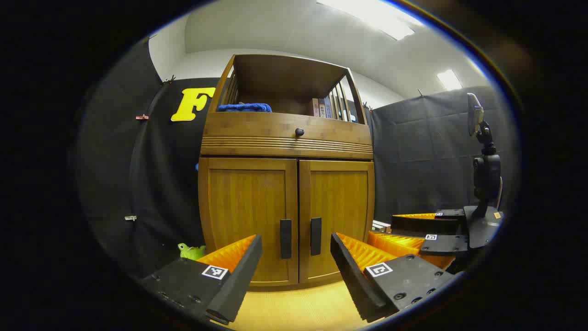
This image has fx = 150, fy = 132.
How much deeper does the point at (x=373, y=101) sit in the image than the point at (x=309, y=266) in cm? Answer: ~105.0 cm
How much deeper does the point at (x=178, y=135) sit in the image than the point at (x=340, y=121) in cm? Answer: ~20.9 cm
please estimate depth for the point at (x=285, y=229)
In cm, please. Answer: ~36.9 cm
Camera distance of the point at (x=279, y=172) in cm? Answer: ~41.5 cm
